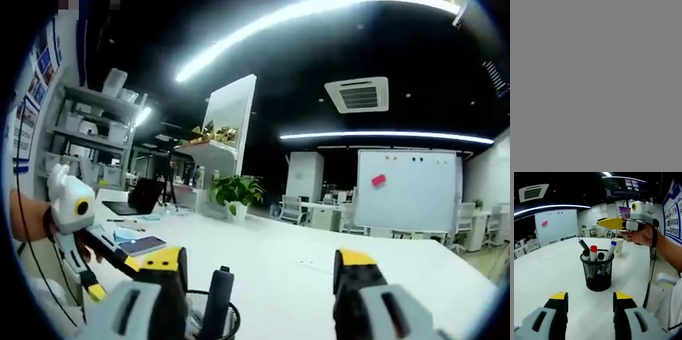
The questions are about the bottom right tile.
(1) At what distance from the camera does the spot at (x=534, y=263) appear? Use m.
Solution: About 0.390 m
(2) depth of the spot at (x=547, y=270)
Use m.
Solution: About 0.310 m
(3) From where this photo was taken, how far away is the paper cup at (x=619, y=247)? Use m.
Solution: About 0.368 m
